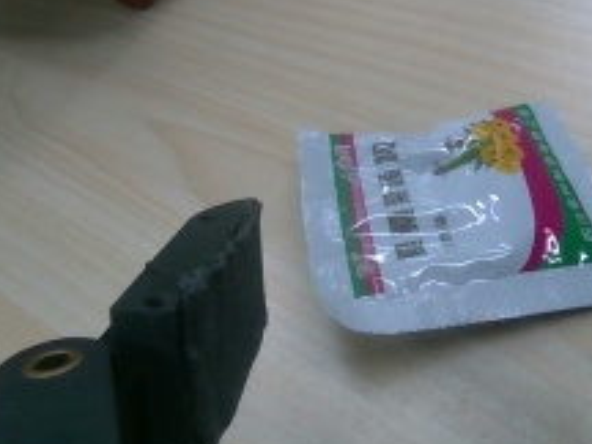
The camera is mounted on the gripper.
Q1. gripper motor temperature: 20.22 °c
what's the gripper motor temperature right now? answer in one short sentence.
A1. the gripper motor is at 20.22 °c.

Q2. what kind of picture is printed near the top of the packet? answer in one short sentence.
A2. it has a picture of yellow flowers with a green stem.

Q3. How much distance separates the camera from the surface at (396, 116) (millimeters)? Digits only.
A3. 186

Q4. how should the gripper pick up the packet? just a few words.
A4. gently, by an edge, without tearing it

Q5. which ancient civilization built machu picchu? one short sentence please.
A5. machu picchu was built by the inca.

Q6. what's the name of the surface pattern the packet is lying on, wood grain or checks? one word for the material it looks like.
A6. wood

